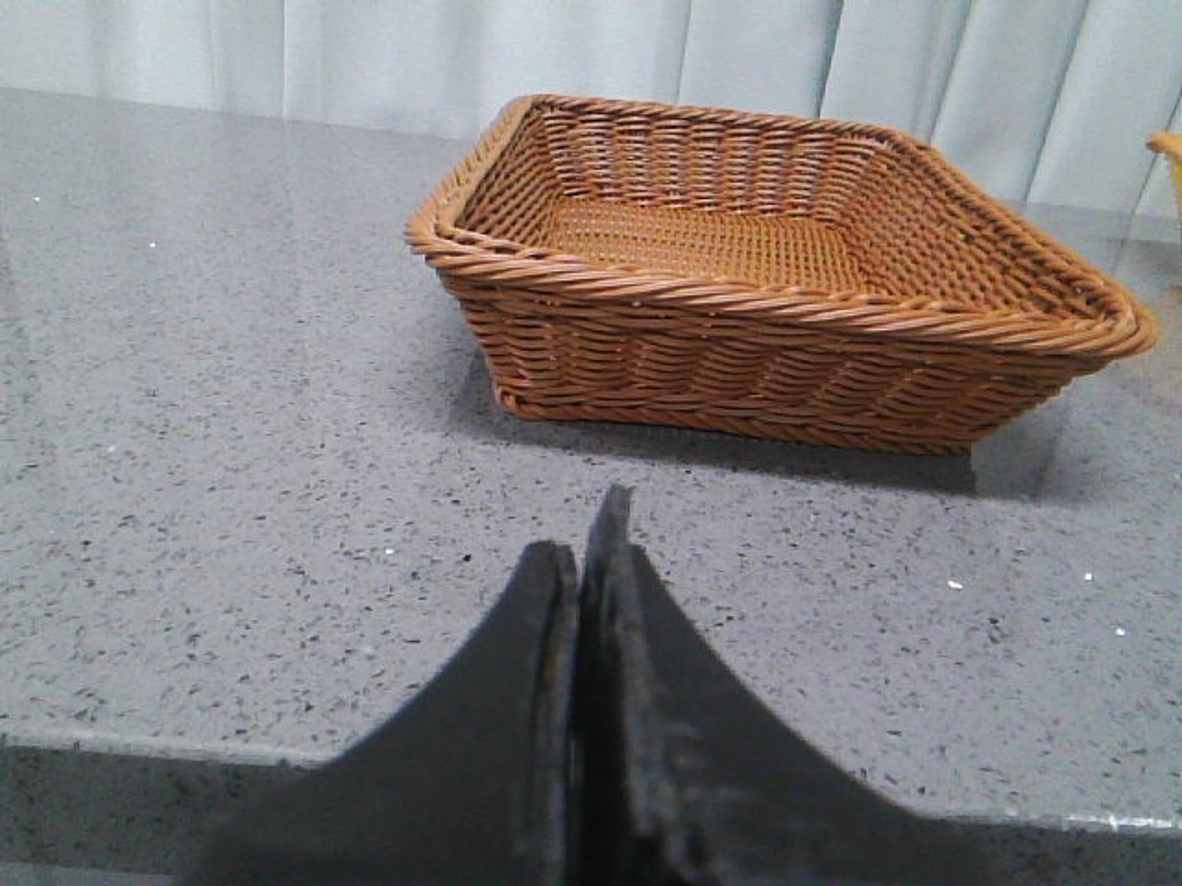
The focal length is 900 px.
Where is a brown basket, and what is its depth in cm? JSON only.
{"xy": [776, 305], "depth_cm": 26.3}
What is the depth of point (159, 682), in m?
0.20
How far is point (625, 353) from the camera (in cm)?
28.8
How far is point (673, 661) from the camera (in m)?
0.08
